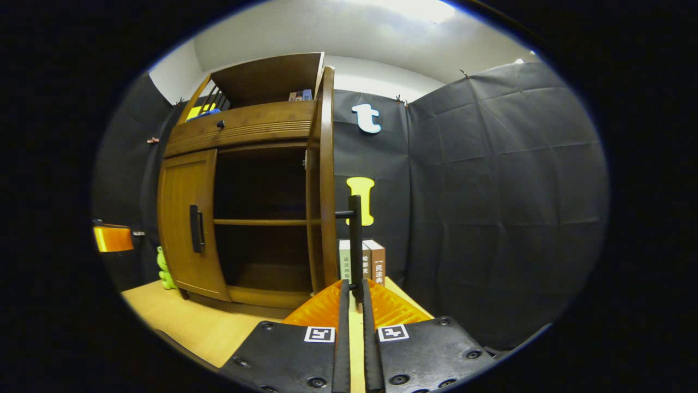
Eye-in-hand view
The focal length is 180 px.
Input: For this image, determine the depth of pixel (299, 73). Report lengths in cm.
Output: 65.7
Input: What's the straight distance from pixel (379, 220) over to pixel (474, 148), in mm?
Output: 774
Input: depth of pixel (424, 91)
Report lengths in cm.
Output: 189.4
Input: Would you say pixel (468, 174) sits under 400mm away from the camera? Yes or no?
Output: No.
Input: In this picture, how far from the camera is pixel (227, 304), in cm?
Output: 46.2
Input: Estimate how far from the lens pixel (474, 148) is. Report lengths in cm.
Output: 73.8
